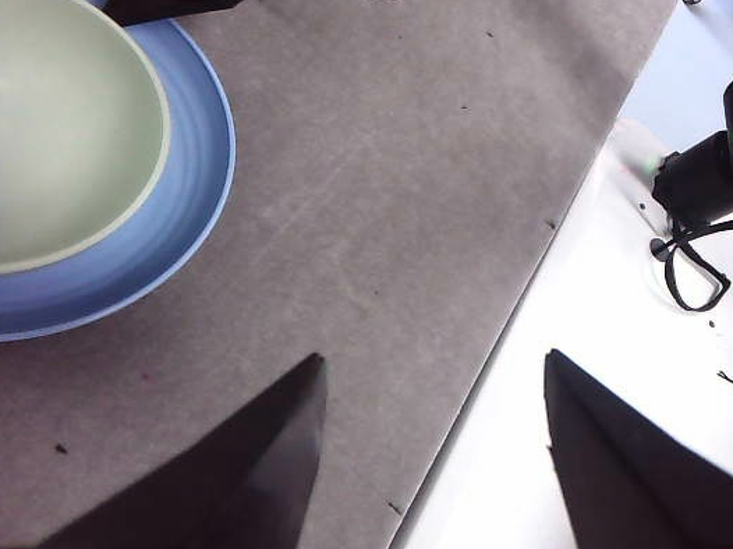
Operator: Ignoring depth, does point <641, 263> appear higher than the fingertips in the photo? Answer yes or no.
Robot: Yes.
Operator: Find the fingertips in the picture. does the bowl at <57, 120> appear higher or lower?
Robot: Higher.
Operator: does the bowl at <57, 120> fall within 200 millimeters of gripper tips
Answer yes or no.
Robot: No.
